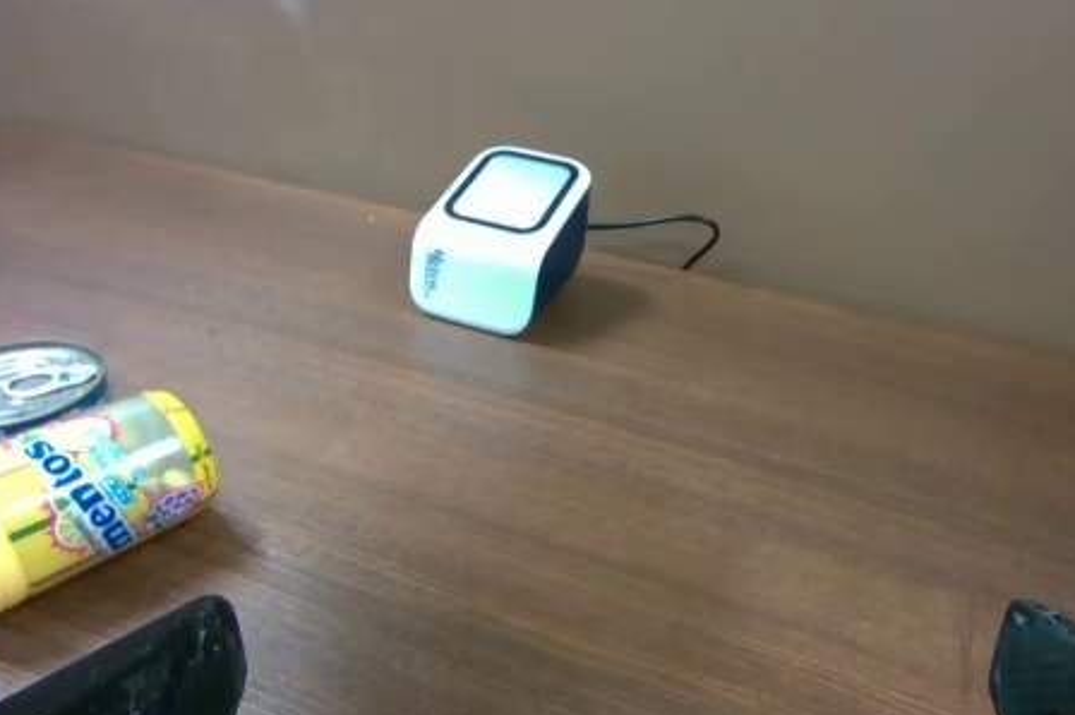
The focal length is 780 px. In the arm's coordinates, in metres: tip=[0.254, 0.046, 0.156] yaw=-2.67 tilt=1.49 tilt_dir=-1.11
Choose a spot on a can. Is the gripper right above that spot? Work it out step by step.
Can: at (10, 387)
Where the gripper would land: below the image
Gap right in the image: about -0.267 m
Gap up in the image: about 0.232 m
Image right, in the arm's axes = (cos(yaw), sin(yaw)) = (cos(-2.67), sin(-2.67)) = (-0.891, -0.454)
Image up, in the arm's axes = (-sin(yaw), cos(yaw)) = (0.454, -0.891)
Move = gap right * image right + gap up * image up = -0.267 * (-0.891, -0.454) + 0.232 * (0.454, -0.891) = (0.343, -0.085) m
Target = tip + move = (0.254, 0.046) + (0.343, -0.085) = (0.597, -0.039) m
Distance to move = sqrt(0.343^2 + (-0.085)^2) = 0.353 m
Lined up (within 0.02 m)? 0.353 >= 0.02, so no
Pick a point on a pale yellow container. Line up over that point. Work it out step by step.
Pale yellow container: at (32, 507)
Where the gripper would land: below the image
Gap right in the image: about -0.196 m
Gap up in the image: about 0.142 m
Image right, in the arm's axes = (cos(yaw), sin(yaw)) = (cos(-2.67), sin(-2.67)) = (-0.891, -0.454)
Image up, in the arm's axes = (-sin(yaw), cos(yaw)) = (0.454, -0.891)
Move = gap right * image right + gap up * image up = -0.196 * (-0.891, -0.454) + 0.142 * (0.454, -0.891) = (0.239, -0.038) m
Target = tip + move = (0.254, 0.046) + (0.239, -0.038) = (0.493, 0.008) m
Distance to move = sqrt(0.239^2 + (-0.038)^2) = 0.242 m
Lined up already (within 0.02 m)? 0.242 >= 0.02, so no
